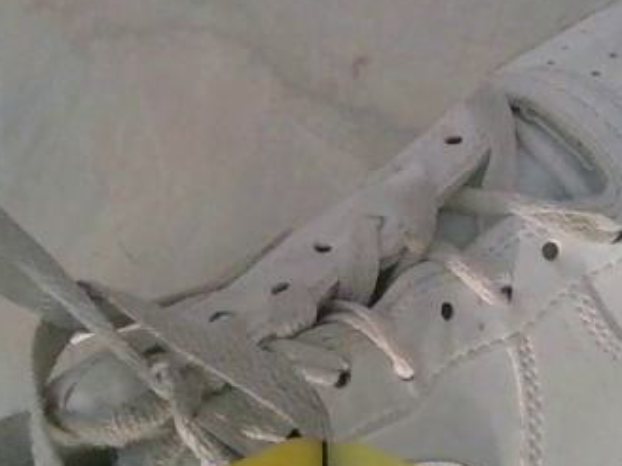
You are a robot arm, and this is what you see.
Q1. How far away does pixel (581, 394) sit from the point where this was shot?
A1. Roughly 157 mm

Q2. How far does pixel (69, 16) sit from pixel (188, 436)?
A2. Roughly 276 mm

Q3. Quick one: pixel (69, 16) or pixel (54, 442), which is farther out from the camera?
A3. Pixel (69, 16)

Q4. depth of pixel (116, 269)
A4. Roughly 282 mm

